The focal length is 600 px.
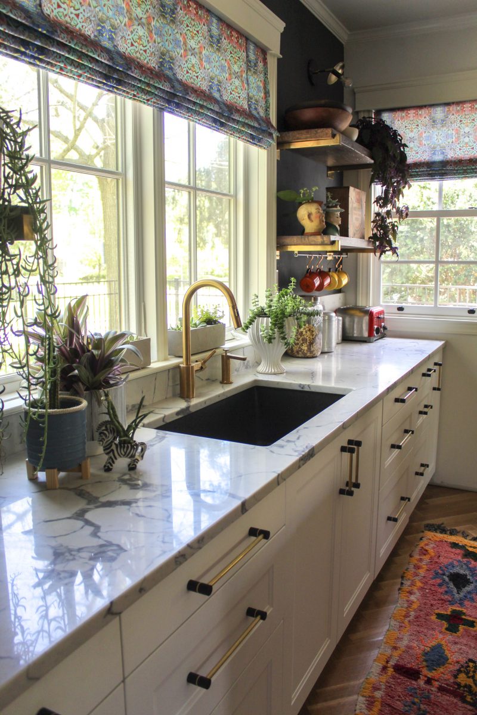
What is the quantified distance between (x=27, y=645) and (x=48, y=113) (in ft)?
4.66

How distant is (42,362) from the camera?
1.30 metres

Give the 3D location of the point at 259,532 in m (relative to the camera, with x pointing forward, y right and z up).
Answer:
(1.32, 0.05, -0.39)

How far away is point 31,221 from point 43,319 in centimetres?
20

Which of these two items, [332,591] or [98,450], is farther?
[332,591]

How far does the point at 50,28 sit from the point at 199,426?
1253mm

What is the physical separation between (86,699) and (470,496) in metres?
3.32

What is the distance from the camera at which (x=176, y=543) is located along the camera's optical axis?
1.05 m

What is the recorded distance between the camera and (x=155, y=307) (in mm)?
2113

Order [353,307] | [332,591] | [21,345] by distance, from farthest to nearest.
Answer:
[353,307]
[332,591]
[21,345]

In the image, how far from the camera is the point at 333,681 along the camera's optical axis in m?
2.07

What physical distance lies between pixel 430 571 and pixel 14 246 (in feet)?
7.52

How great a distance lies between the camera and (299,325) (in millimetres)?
2688

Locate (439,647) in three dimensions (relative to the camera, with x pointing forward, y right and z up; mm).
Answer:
(2240, 748, -1084)

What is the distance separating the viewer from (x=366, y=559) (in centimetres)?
237

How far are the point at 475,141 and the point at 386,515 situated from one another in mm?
2316

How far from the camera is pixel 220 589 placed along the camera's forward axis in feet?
3.97

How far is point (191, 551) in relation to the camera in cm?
106

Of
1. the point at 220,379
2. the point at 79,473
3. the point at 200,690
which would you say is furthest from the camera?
the point at 220,379

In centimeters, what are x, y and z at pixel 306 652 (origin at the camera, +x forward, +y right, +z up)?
(178, 20, -88)

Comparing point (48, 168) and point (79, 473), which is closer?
point (79, 473)

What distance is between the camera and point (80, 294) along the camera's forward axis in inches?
74.3

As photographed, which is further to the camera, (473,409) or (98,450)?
(473,409)
